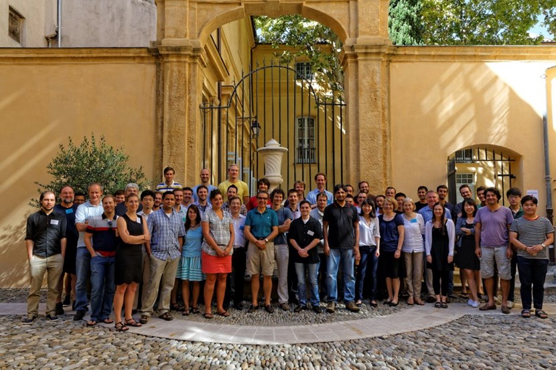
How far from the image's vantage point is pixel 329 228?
682cm

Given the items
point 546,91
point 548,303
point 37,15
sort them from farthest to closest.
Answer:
point 37,15 > point 546,91 > point 548,303

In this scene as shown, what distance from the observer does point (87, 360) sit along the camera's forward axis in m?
4.42

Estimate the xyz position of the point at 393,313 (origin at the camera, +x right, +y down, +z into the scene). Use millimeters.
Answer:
(1698, 1885, 6375)

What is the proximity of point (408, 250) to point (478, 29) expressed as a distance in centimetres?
1493

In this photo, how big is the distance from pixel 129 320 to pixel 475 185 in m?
21.1

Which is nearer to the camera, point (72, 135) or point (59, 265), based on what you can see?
point (59, 265)

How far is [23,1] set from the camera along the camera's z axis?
48.8 ft

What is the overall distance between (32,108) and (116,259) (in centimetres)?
557

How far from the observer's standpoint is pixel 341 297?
23.0 ft

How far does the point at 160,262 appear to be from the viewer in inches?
238

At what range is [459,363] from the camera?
4387 millimetres

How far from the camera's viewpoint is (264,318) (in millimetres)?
6184

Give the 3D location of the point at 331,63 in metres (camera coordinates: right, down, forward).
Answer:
(2.25, -5.13, 18.30)

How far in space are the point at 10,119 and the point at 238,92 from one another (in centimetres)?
1131

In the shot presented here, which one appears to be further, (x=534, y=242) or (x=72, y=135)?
(x=72, y=135)

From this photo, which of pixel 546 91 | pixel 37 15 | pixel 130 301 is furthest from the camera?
pixel 37 15

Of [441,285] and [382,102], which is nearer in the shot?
[441,285]

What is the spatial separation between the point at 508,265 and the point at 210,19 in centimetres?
746

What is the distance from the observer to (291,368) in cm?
425

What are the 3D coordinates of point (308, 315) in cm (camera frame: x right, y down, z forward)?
(45, 190, 634)

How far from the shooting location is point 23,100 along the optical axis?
9305 millimetres

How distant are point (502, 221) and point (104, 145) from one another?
7288 millimetres
